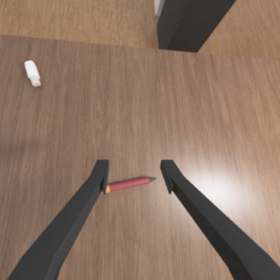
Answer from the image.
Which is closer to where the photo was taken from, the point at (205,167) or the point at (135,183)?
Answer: The point at (135,183).
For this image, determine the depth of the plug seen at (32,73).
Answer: 0.217 m.
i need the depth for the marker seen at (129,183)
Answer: 0.216 m.
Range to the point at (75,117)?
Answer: 0.230 m.
